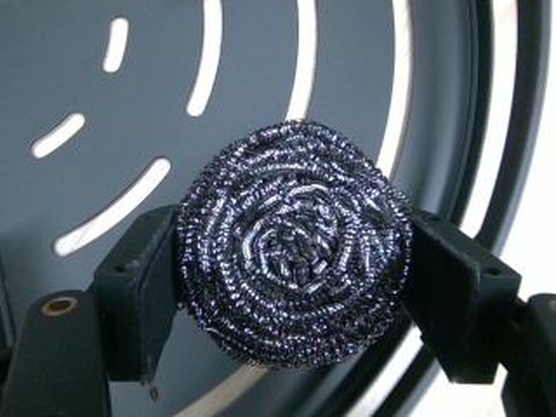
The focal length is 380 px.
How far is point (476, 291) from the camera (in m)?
0.07
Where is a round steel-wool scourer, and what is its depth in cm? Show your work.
Location: (296, 230)
Edges: (294, 122), (294, 365)
Size in pixels = 365 − 122 = 243 px
Real size ≈ 4.7 cm
Distance from the camera = focal length × real size ÷ size in pixels = 380 × 4.7 ÷ 243 = 7.3 cm
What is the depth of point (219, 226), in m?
0.07
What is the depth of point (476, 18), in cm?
16.0
